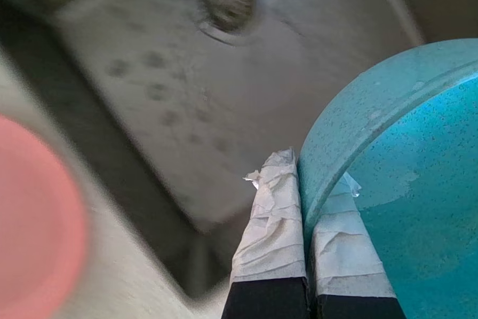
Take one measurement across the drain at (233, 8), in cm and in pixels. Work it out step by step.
Actual size ≈ 8.2 cm
Endpoints: (200, 8), (254, 8)
Size in pixels = 254 - 200 = 54 px
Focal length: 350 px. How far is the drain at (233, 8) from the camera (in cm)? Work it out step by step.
Depth = focal length · actual size / size in pixels = 350 · 8.2 / 54 = 53.1 cm
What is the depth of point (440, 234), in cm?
18.2
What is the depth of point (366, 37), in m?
0.567
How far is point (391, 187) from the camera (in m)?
0.173
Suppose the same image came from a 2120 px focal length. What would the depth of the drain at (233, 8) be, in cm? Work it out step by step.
Depth = focal length · actual size / size in pixels = 2120 · 8.2 / 54 = 321.9 cm
